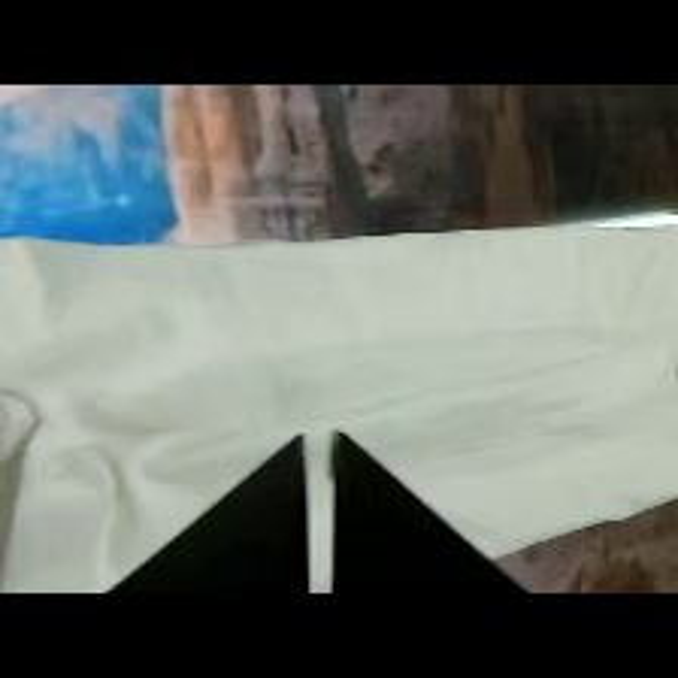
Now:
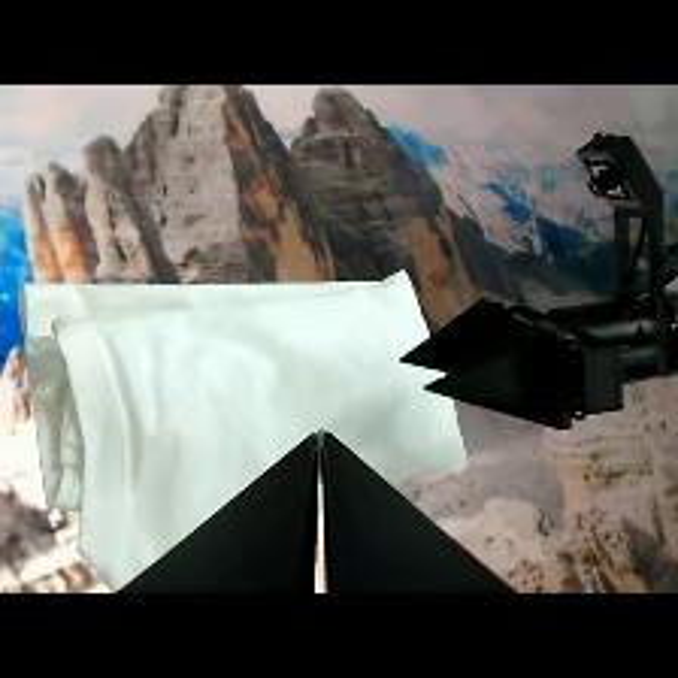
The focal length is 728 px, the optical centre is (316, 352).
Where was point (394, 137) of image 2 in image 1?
out of view
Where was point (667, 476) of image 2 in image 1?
out of view
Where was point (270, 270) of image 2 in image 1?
[483, 190]
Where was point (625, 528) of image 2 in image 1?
out of view
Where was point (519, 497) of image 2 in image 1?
out of view
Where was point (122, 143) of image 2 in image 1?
out of view
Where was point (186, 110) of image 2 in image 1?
out of view
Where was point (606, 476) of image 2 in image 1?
out of view
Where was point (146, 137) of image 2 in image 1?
out of view
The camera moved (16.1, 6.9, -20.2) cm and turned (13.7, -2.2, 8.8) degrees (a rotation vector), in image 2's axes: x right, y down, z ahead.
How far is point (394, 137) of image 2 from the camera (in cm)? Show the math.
In image 1: out of view, so can't triangulate
Depth ≈ 81.9 cm
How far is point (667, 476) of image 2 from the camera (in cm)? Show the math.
In image 1: out of view, so can't triangulate
Depth ≈ 80.2 cm
